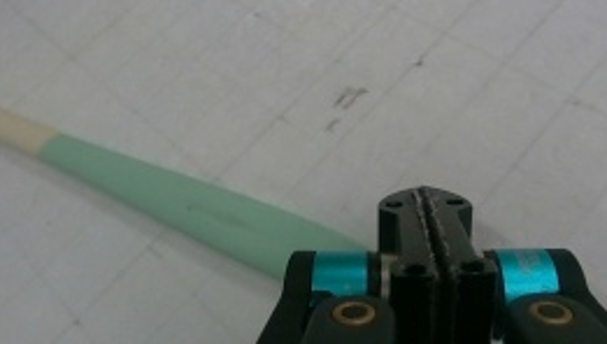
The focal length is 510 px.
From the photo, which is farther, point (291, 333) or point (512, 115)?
point (512, 115)

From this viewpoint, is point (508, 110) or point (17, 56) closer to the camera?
point (508, 110)

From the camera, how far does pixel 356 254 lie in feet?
0.268

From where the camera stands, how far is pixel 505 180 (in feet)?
0.368

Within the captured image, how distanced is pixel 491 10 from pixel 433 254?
9.0 centimetres

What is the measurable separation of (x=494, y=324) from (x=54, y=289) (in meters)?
0.111

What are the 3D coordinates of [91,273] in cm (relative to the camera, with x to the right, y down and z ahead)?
(-5.3, 2.6, 13.4)

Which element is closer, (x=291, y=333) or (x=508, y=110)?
(x=291, y=333)

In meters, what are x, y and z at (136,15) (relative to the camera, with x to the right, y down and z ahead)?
(-0.055, -0.052, 0.182)

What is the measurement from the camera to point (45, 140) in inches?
6.39

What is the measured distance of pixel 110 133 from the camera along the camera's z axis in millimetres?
157

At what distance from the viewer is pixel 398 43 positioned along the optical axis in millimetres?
142

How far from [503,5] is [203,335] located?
0.382ft

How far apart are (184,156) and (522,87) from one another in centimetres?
9.1

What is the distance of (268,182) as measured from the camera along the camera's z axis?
0.432 feet

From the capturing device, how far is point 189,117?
0.496ft

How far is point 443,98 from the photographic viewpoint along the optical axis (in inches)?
5.07

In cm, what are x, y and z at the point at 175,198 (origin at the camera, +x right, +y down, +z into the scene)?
(-3.2, 0.7, 13.2)

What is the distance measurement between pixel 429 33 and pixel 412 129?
0.104 ft

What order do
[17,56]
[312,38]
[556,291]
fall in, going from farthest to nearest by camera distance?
[17,56] → [312,38] → [556,291]

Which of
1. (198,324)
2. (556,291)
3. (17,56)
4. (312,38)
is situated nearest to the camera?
(556,291)

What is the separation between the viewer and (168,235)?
13.2cm

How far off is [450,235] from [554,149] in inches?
1.99
